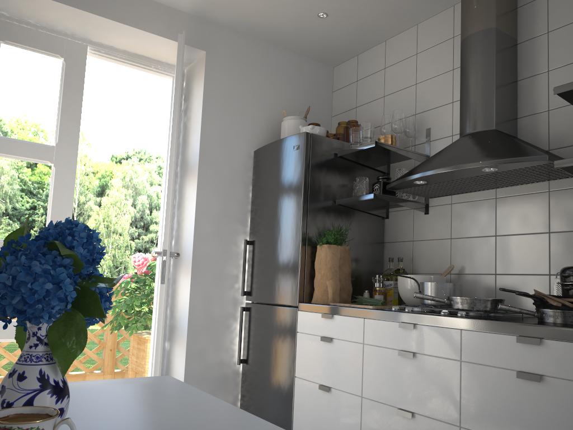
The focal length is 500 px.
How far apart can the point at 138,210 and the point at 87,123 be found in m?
2.31

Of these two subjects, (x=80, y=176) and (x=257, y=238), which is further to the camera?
(x=80, y=176)

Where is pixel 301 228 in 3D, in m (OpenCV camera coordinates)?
(0.08, -0.03, 2.75)

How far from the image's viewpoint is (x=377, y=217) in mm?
3093

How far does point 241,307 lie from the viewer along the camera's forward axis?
3.13 metres

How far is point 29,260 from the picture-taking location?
0.73 m

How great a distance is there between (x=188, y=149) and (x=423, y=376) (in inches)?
80.1

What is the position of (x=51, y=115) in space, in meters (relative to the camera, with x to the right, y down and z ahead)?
(-5.29, -2.68, 11.18)

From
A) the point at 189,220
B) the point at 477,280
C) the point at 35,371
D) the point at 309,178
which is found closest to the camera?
the point at 35,371

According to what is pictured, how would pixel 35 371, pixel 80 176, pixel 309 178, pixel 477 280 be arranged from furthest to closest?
pixel 80 176 > pixel 309 178 > pixel 477 280 > pixel 35 371

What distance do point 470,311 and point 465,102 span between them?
1.07m

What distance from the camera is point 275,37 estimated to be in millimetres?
3326

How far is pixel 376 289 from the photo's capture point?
2.73 meters

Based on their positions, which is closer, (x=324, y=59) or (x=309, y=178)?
(x=309, y=178)

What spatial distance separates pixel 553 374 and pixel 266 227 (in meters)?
1.80

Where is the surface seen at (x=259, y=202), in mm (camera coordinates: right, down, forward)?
(-167, -201, 3110)

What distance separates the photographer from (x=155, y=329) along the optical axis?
10.5 ft

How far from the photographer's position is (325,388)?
7.98 feet

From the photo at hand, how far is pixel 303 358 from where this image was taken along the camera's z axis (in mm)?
2627

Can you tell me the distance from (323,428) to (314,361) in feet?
1.06

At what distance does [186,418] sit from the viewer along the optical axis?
3.12ft

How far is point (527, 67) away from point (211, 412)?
2.29 meters
